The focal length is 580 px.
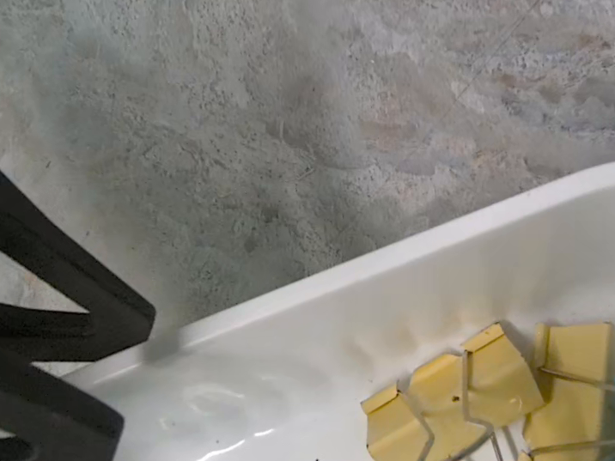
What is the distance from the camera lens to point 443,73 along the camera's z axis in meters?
0.231

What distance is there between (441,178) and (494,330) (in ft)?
0.213

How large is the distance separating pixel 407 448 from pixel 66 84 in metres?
0.237

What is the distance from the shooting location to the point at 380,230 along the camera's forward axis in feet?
0.695

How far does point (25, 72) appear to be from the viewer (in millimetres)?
317

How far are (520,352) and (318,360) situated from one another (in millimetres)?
61

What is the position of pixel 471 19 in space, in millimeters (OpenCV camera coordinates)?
(68, -79, 237)

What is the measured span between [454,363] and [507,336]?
0.017 meters

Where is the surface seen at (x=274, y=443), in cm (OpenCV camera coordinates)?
(-1.0, 6.6, 18.9)

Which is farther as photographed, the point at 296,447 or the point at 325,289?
the point at 296,447

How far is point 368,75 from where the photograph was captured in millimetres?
243

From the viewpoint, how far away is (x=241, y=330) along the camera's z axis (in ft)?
0.501

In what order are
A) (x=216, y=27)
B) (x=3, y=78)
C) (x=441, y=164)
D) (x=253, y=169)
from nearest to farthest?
1. (x=441, y=164)
2. (x=253, y=169)
3. (x=216, y=27)
4. (x=3, y=78)

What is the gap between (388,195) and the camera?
0.217m

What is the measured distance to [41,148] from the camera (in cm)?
29.0

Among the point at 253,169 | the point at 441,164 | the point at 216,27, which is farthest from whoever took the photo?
the point at 216,27

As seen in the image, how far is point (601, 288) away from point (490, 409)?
0.047 metres

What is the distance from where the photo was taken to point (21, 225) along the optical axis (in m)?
0.133

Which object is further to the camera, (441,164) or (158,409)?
(441,164)

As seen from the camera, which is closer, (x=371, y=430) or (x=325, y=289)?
(x=325, y=289)

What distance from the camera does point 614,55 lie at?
0.208 m

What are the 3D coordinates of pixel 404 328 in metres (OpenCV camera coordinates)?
(0.029, 0.027, 0.167)
